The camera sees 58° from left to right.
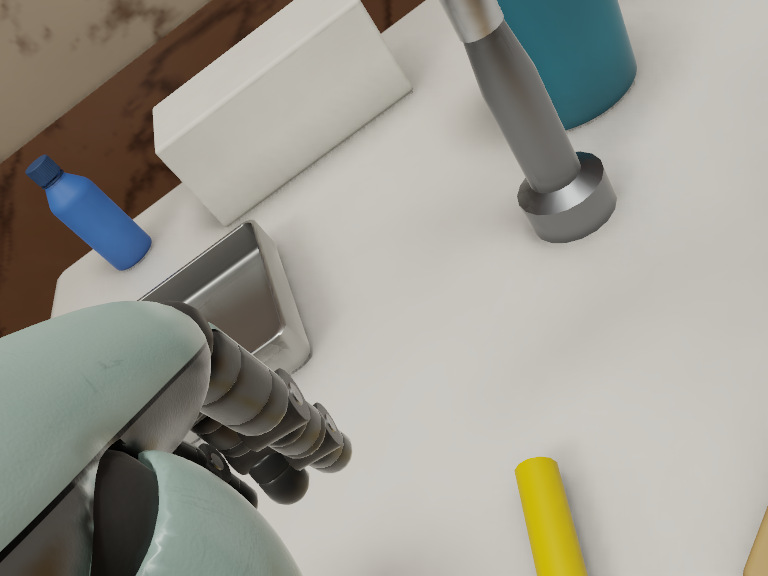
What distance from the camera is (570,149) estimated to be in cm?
35.1

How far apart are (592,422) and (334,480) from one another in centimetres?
13.2

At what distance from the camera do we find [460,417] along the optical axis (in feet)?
1.090

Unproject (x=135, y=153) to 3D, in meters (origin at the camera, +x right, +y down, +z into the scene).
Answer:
(-0.336, -0.182, 0.940)

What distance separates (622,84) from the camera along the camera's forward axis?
422mm

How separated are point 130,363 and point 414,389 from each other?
10.57 inches

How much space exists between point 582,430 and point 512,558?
0.198ft

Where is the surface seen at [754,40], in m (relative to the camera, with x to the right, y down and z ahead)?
(0.212, -0.142, 0.397)

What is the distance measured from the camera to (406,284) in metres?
0.420

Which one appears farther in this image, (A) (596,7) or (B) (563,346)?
(A) (596,7)

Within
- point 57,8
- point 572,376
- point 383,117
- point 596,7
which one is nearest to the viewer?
point 572,376

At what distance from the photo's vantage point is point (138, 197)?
0.973 metres

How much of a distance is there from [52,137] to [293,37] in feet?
1.643

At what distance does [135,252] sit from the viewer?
645 millimetres

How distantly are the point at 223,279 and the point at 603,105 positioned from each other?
29.9cm

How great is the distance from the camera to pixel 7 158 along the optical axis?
0.898 m

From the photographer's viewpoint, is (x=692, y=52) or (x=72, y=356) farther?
(x=692, y=52)

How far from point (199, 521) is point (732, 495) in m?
0.222

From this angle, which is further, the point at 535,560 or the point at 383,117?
the point at 383,117

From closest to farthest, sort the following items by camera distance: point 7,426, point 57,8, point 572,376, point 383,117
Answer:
point 7,426
point 572,376
point 383,117
point 57,8

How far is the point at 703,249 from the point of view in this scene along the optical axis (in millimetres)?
321

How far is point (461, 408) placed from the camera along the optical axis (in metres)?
0.335

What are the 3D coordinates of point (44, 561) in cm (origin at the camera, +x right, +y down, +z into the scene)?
(-3.3, 2.6, 6.7)
